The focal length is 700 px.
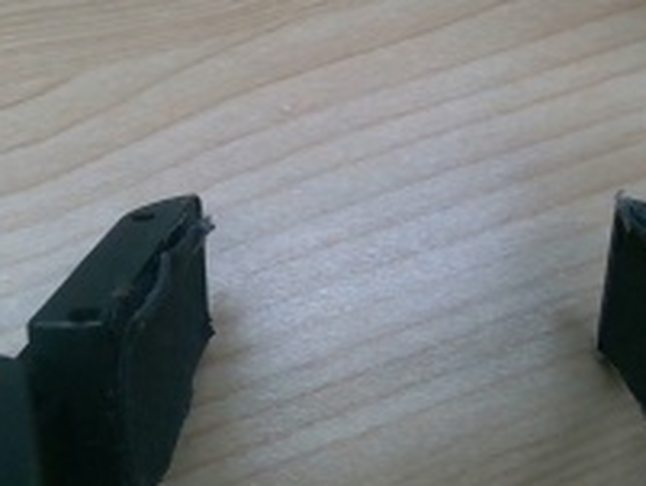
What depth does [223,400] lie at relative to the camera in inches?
4.10

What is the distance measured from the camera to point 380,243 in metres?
0.12

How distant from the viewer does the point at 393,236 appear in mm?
117

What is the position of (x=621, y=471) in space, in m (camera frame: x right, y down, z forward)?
(0.043, 0.033, 0.100)

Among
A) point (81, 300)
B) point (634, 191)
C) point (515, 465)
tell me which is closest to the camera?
point (81, 300)

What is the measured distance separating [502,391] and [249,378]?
0.125ft

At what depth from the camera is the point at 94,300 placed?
0.226ft

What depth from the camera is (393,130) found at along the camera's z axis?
0.13 m

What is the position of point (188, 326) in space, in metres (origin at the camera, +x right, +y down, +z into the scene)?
(-0.016, 0.010, 0.086)

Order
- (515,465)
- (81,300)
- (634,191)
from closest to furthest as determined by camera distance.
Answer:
1. (81,300)
2. (515,465)
3. (634,191)

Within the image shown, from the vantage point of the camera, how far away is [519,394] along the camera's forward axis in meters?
0.10

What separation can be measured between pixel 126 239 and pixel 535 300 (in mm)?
65

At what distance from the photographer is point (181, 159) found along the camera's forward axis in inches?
4.83

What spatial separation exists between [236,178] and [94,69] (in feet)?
0.12

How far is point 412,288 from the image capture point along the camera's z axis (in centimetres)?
11.3

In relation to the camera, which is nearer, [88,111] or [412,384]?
[412,384]

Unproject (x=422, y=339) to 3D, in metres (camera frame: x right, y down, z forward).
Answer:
(0.016, 0.015, 0.109)

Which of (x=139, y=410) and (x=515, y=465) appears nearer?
(x=139, y=410)

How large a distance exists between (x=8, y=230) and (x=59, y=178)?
0.01 m

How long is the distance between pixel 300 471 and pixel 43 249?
54 mm

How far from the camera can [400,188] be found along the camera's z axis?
0.12 m

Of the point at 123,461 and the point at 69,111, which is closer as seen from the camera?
the point at 123,461

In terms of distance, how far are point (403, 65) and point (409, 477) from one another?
0.246ft
